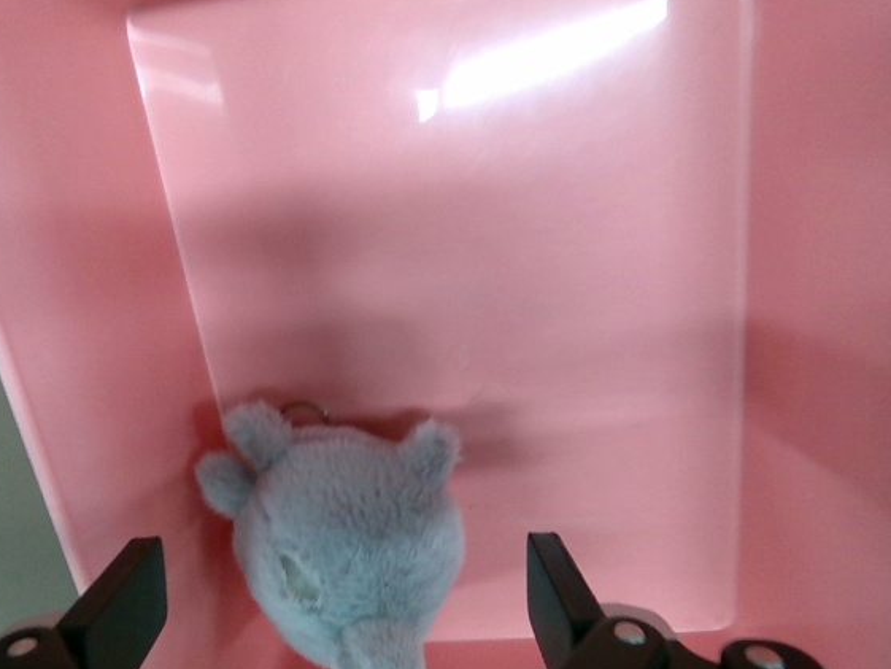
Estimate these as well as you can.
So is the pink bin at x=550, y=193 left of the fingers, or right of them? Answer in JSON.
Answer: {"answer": "right"}
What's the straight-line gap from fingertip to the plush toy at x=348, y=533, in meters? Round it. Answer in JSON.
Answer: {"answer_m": 0.05}
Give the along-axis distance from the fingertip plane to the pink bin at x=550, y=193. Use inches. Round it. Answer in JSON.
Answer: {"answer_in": 3}
